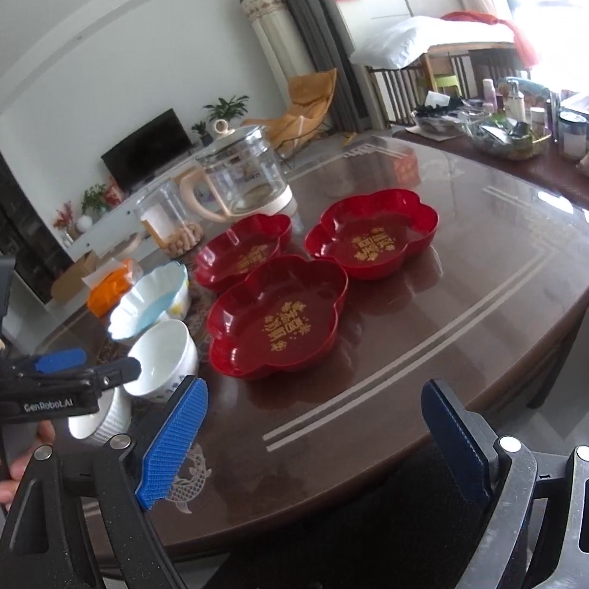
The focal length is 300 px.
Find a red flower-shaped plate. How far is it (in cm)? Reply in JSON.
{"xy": [254, 239], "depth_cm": 52.8}
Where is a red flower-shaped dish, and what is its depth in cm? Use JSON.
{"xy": [275, 321], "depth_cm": 36.6}
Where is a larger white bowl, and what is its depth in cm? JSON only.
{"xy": [161, 294], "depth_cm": 51.3}
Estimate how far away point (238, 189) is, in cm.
56.2
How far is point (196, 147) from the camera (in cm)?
254.0
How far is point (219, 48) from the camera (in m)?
2.055
